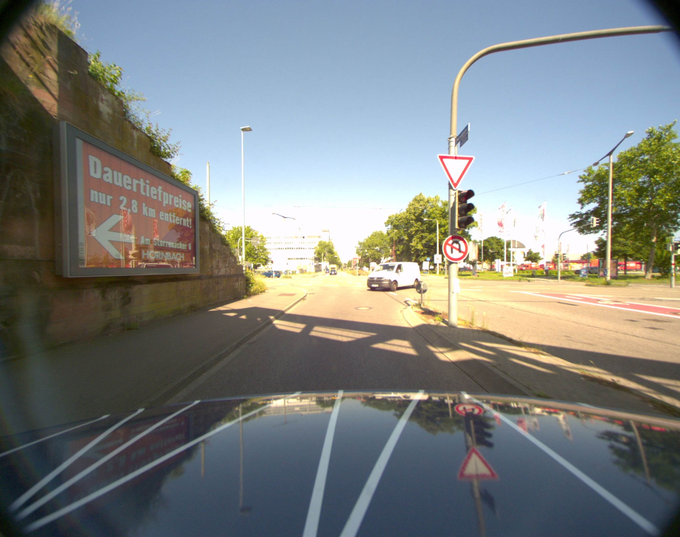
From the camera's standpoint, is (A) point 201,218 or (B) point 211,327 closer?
(B) point 211,327

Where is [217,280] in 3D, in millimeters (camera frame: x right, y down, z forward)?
(-5158, 385, 9977)

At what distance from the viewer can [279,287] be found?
21.2 metres

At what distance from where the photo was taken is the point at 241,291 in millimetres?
12202

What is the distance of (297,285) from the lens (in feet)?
76.8

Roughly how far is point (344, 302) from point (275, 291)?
6.65 m

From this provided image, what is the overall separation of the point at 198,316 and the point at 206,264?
2.12m

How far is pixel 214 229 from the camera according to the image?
9.86 meters

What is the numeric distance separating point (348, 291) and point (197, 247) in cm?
1123

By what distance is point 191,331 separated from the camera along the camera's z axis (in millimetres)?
6244

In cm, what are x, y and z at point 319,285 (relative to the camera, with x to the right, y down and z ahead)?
(-209, 139, 2310)

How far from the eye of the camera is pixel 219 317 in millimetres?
7859

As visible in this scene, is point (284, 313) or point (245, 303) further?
point (245, 303)

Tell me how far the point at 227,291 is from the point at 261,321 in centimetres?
434

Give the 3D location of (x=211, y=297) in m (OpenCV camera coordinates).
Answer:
(-5.12, 1.03, 9.44)

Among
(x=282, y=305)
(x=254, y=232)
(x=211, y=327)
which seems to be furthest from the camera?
(x=254, y=232)

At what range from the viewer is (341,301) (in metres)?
12.1

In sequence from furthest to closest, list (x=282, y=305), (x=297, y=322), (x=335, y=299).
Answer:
(x=335, y=299), (x=282, y=305), (x=297, y=322)

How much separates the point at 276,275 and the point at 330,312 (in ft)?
121

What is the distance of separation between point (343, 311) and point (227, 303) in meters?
5.38

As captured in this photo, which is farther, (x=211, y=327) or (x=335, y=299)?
(x=335, y=299)

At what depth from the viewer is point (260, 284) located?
15.7m

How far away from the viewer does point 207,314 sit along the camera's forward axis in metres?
8.46
